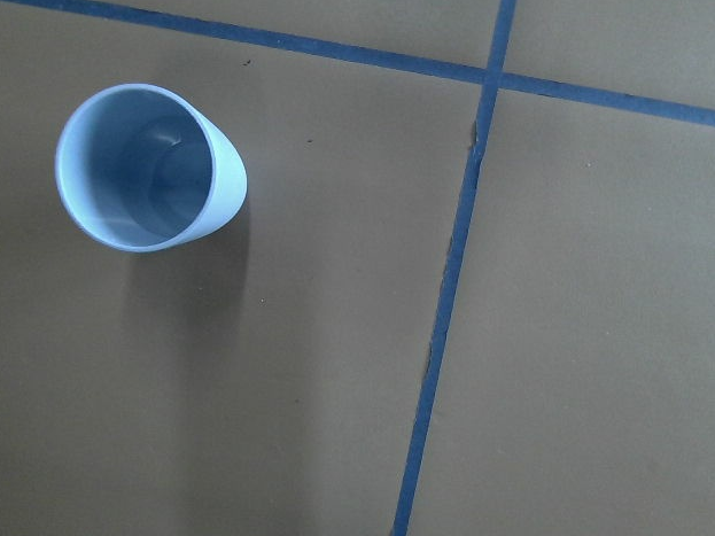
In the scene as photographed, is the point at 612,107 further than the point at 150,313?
No

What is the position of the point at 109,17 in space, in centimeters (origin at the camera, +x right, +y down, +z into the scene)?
(-16.2, -16.4, 34.7)

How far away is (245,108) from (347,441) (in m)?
0.235

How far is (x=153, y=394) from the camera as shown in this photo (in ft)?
1.208

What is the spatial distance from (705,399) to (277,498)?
0.299m

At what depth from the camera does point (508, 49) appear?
33.9cm

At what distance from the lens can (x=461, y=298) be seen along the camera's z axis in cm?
35.5

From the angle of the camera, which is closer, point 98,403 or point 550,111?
point 550,111

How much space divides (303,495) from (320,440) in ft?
0.137

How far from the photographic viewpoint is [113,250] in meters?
0.361

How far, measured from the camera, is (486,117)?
0.344 meters

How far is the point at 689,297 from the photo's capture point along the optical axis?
13.72 inches

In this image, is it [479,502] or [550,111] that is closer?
[550,111]

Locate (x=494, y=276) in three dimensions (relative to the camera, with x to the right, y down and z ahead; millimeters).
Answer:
(91, 5, 352)

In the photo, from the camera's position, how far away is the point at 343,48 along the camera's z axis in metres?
0.343

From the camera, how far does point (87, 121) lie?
0.843ft

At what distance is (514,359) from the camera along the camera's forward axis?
35.7cm

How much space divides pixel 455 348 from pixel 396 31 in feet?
0.692

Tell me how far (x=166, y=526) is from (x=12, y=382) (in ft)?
0.486

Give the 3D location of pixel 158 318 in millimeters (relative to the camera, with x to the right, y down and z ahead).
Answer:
(-136, 35, 364)
